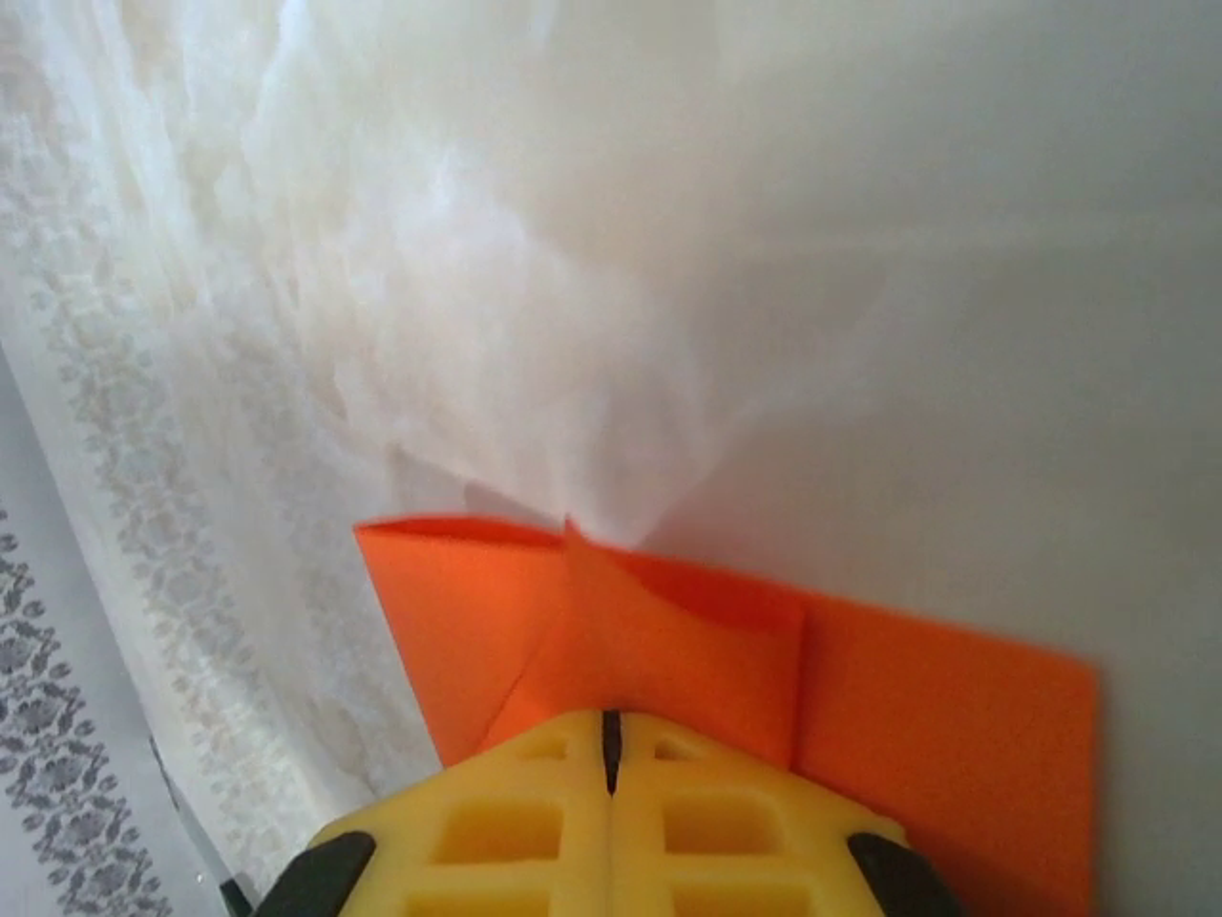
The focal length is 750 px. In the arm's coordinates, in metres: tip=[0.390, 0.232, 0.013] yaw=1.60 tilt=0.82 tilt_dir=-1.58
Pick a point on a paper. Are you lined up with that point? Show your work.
Paper: pixel (669, 640)
Going straight down, the gripper lands at: (631, 739)
Offset right in the image ~ 0.007 m
Offset up in the image ~ 0.019 m
Image right, in the arm's axes = (cos(yaw), sin(yaw)) = (cos(1.60), sin(1.60)) = (-0.029, 1.000)
Image up, in the arm's axes = (-sin(yaw), cos(yaw)) = (-1.000, -0.029)
Move = offset right * image right + offset up * image up = 0.007 * (-0.029, 1.000) + 0.019 * (-1.000, -0.029) = (-0.019, 0.006) m
Target = tip + move = (0.390, 0.232) + (-0.019, 0.006) = (0.371, 0.238) m
Length of the move = sqrt((-0.019)**2 + 0.006**2) = 0.01992 m
Lined up (within 0.02 m)? 0.01992 < 0.02, so yes
